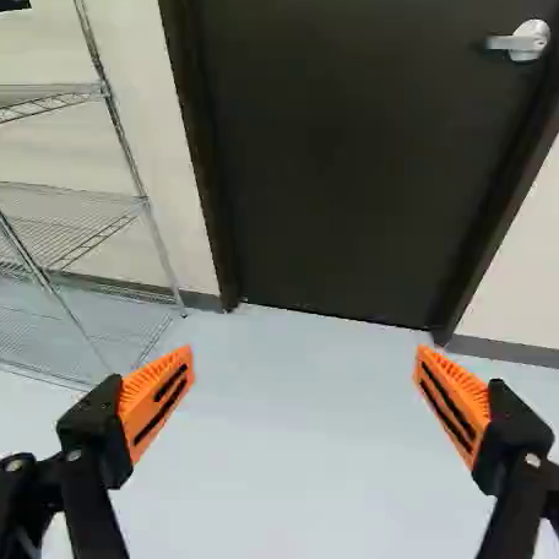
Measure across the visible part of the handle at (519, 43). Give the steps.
Real span ~ 7.5 cm
Edges: (514, 30), (527, 61)
Span in pixels = sqrt((527 - 514)**2 + (61 - 30)**2) = 34 px
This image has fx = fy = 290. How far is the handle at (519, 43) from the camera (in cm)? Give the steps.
Depth = focal length * real span / span in pixels = 290 * 7.5 / 34 = 64.0 cm
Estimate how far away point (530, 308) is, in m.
1.057
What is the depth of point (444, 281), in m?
1.129
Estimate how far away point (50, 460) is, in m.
0.100
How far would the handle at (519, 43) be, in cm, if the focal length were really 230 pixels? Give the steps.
Depth = focal length * real span / span in pixels = 230 * 7.5 / 34 = 50.7 cm
